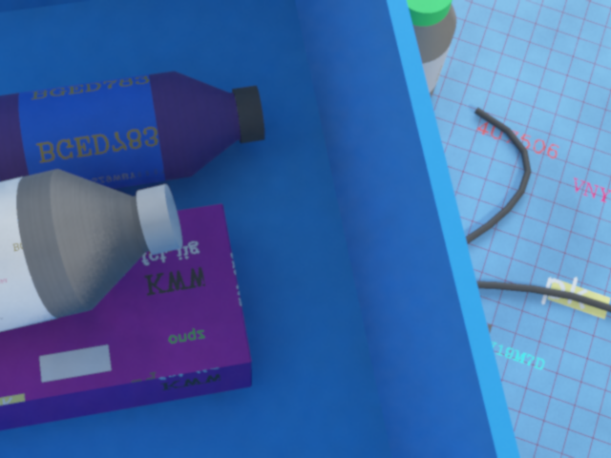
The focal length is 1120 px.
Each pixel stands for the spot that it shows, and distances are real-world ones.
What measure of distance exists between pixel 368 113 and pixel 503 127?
0.574 feet

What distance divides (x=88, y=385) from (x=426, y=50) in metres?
0.24

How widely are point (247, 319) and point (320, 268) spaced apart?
48 millimetres

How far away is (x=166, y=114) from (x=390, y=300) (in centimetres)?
15.7

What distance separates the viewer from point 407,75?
0.41 meters

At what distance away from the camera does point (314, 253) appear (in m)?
0.61

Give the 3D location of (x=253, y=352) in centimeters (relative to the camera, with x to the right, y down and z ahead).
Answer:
(-2.7, 6.5, 59.3)

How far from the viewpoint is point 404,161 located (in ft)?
1.42

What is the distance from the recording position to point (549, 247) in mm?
626

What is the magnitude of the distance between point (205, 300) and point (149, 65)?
163 mm

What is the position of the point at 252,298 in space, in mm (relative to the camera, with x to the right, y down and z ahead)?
(-28, 37, 603)

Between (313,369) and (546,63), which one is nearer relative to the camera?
(313,369)

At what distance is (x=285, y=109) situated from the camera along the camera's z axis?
2.108 feet

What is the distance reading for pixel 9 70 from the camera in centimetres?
64.1

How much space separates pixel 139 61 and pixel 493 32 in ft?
0.69

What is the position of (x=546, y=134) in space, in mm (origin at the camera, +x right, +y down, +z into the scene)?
(139, -55, 649)

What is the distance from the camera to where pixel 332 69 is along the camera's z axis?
0.57 metres

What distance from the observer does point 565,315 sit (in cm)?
61.3

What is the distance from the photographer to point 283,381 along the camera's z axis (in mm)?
589
